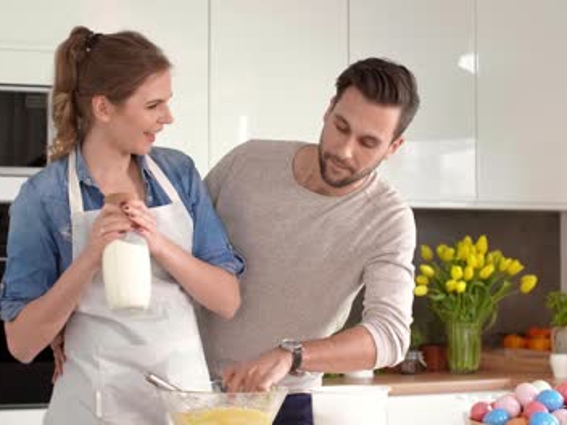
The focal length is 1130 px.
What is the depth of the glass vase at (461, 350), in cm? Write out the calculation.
Edges: (463, 322), (463, 373)
True size ~ 18.5 cm
Apparent size = 373 - 322 = 51 px
Depth = focal length * true size / apparent size = 1130 * 18.5 / 51 = 409.9 cm
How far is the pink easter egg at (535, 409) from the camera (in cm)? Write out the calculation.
Edges: (522, 414), (544, 405)
True size ~ 4.2 cm
Apparent size = sqrt((544 - 522)**2 + (414 - 405)**2) = 24 px
Depth = focal length * true size / apparent size = 1130 * 4.2 / 24 = 197.8 cm
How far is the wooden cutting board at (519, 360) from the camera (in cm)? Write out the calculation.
Edges: (481, 359), (549, 362)
True size ~ 25.0 cm
Apparent size = sqrt((549 - 481)**2 + (362 - 359)**2) = 68 px
Depth = focal length * true size / apparent size = 1130 * 25.0 / 68 = 415.4 cm
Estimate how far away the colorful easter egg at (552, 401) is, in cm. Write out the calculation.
Edges: (536, 400), (564, 400)
True size ~ 5.0 cm
Apparent size = 564 - 536 = 28 px
Depth = focal length * true size / apparent size = 1130 * 5.0 / 28 = 201.8 cm
